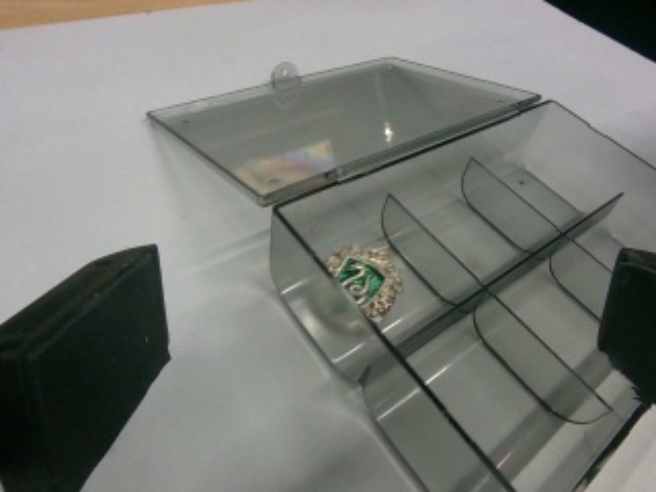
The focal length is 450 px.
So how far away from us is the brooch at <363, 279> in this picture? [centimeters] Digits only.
18.1
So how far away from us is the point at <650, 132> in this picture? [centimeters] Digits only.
33.4
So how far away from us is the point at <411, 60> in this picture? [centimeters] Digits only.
33.8
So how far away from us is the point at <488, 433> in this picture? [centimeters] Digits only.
16.1
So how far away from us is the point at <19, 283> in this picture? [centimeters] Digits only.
17.1
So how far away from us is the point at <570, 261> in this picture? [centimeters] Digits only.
20.3
